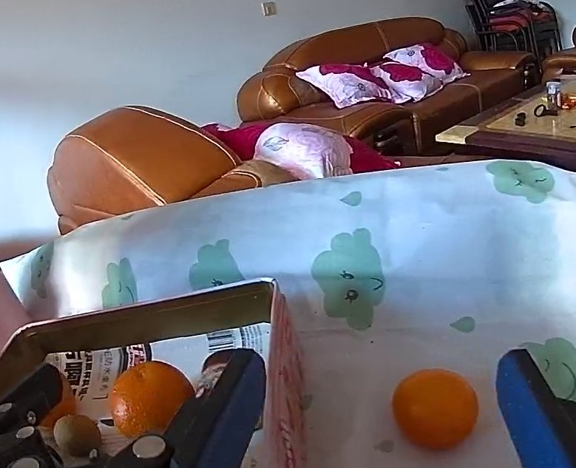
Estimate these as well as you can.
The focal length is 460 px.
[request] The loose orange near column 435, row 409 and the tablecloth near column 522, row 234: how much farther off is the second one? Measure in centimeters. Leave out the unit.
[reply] 6.7
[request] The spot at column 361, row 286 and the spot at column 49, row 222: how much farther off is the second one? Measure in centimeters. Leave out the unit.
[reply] 191.5
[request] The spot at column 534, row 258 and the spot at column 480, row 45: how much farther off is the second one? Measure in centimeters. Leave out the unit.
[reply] 352.1
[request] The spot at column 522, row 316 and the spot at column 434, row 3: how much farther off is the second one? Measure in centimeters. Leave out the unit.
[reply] 333.6
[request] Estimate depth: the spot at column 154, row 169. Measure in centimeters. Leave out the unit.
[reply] 117.5
